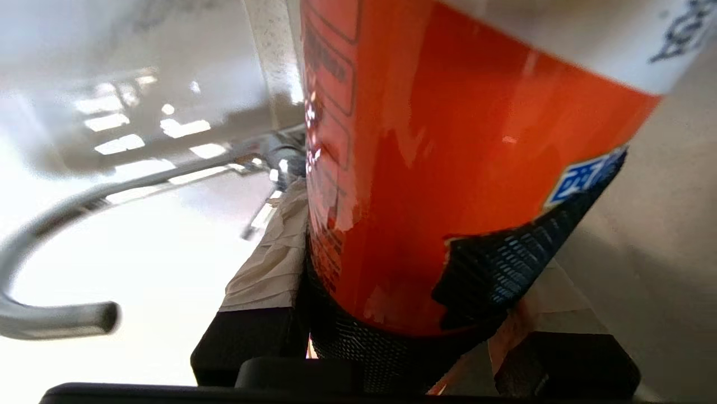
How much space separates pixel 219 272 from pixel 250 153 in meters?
0.224

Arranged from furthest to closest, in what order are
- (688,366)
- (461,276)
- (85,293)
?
(85,293)
(688,366)
(461,276)

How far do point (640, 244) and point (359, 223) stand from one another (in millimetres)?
391

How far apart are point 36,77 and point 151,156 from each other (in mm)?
122

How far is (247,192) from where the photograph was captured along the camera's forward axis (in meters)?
0.502

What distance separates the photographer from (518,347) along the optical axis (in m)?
0.079

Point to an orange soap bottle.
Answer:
(448,169)

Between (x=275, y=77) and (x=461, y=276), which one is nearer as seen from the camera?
(x=461, y=276)

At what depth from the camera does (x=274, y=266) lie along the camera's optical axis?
0.294 ft

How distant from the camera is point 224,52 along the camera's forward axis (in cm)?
40.6

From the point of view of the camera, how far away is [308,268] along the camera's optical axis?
0.087 meters

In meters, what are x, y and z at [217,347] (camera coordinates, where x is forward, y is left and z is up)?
(0.071, 0.028, -0.027)

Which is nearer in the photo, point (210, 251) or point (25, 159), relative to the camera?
point (25, 159)

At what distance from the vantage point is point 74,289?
17.56 inches

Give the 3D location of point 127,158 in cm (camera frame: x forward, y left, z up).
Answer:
(42.2, 26.9, 5.7)

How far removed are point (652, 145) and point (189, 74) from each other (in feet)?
1.506

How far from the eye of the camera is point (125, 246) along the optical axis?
47.2 cm

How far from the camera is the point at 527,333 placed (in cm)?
7.7
